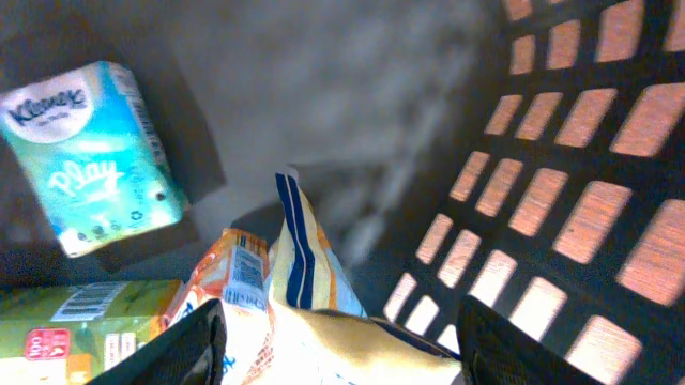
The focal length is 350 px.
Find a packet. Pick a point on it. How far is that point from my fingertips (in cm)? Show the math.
Where the fingertips would meet: at (339, 316), depth ≈ 9.5 cm
Packet: at (77, 129), depth ≈ 15.1 cm
Forward = object depth - fingertip depth = 15.1 - 9.5 = 5.6 cm
Right of the fingertips ≈ -11.5 cm
Down from the fingertips ≈ -6.2 cm
Total distance = √(forward² + right² + down²) = √(5.6² + (-11.5)² + (-6.2)²) = 14.2 cm
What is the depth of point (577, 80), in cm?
13.0
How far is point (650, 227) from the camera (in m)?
0.088
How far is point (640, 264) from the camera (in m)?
0.087
